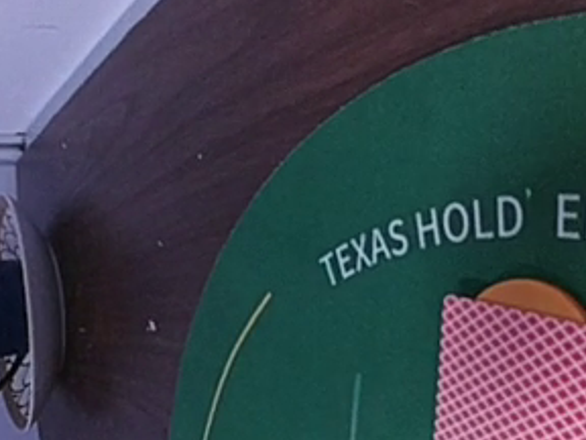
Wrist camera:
**Question:** So how far away from us is pixel (206, 172) in this picture? Report lengths in metres. Digits only.
**Answer:** 0.314

**Question:** So how far away from us is pixel (47, 422) in this picture? Report lengths in metres. Digits only.
**Answer:** 0.614

**Question:** So how far away from us is pixel (458, 188) in this picture? Report lengths in metres. Digits only.
**Answer:** 0.184

**Question:** So how far away from us is pixel (133, 23) in this picture? Report lengths in metres. Digits only.
**Answer:** 0.407

**Question:** So how far away from us is pixel (495, 400) in this picture? Report lengths in metres. Digits only.
**Answer:** 0.168

**Question:** So how far away from us is pixel (261, 359) in this picture? Report lengths in metres. Digits only.
**Answer:** 0.272

**Question:** I need the actual distance from pixel (495, 400) to pixel (133, 23), not the on-screen one. Report lengths in metres. Digits only.
**Answer:** 0.328

**Question:** How far do you reckon pixel (458, 188) is from pixel (261, 359)? Report lengths in metres. Digits only.
**Answer:** 0.123

